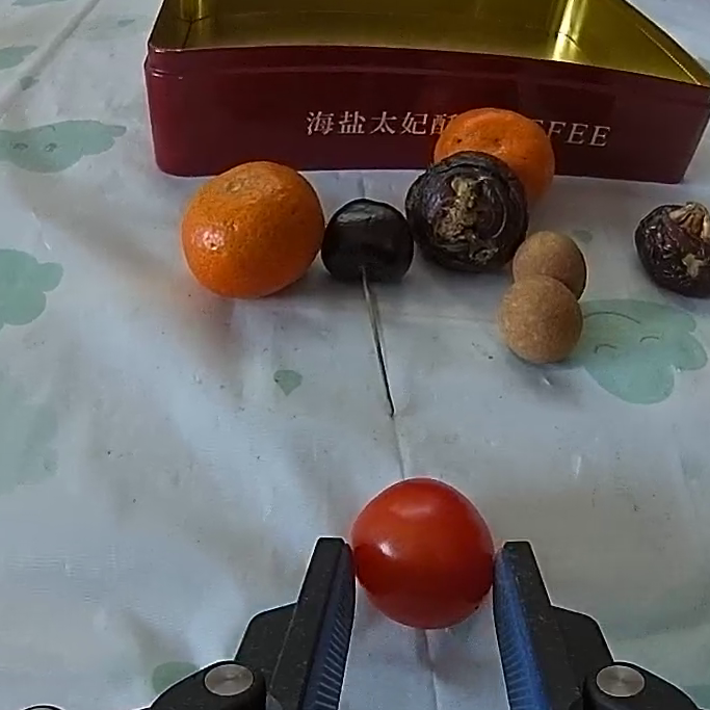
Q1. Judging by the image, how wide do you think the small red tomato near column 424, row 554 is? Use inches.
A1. 1.0 inches.

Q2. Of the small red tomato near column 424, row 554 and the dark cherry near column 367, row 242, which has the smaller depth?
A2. The small red tomato.

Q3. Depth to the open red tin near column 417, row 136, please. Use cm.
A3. 22.6 centimetres.

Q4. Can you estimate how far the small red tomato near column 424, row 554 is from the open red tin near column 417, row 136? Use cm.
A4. 16.9 centimetres.

